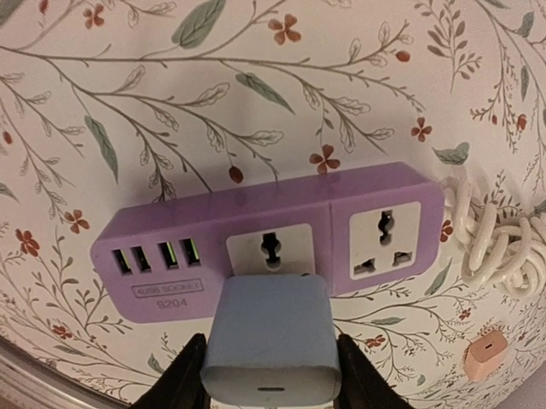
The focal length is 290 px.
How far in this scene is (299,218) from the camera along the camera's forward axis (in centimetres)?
10.9

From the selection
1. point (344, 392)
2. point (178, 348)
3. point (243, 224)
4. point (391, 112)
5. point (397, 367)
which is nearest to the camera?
point (344, 392)

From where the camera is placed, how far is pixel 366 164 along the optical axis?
0.137 metres

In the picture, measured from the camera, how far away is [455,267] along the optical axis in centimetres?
17.3

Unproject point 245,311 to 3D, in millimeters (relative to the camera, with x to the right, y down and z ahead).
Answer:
(-8, 37, 91)

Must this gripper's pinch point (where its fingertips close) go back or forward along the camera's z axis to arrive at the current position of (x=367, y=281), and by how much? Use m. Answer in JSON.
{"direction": "forward", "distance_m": 0.033}

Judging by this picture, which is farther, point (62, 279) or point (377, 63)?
point (62, 279)

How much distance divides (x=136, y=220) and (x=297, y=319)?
0.079 meters

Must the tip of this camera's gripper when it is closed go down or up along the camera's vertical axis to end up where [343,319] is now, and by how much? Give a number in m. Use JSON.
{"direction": "down", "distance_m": 0.026}

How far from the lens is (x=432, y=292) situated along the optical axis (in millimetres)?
179

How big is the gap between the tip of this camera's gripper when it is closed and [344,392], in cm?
2.9

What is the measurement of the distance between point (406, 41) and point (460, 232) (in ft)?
0.337

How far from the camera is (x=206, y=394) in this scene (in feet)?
0.265

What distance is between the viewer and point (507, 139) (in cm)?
14.0

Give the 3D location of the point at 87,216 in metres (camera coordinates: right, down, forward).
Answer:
(-0.096, 0.008, 0.132)

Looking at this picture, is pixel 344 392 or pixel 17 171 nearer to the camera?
pixel 344 392

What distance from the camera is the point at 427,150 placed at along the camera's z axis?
0.452 feet

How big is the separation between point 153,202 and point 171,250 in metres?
0.033

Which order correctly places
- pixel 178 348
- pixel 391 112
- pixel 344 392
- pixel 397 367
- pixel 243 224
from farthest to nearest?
pixel 397 367 > pixel 178 348 > pixel 391 112 > pixel 243 224 > pixel 344 392

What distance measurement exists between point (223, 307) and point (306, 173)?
73mm

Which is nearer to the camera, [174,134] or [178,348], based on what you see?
[174,134]

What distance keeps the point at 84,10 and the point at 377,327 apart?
0.841ft

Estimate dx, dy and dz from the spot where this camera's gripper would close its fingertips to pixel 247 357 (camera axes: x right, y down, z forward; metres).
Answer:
(-0.007, -0.009, -0.020)

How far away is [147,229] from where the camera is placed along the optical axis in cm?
10.8

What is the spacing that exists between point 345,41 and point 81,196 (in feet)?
0.485

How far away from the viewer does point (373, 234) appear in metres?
0.116

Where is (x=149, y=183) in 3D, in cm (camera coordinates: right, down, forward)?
(-5.7, -0.8, 13.0)
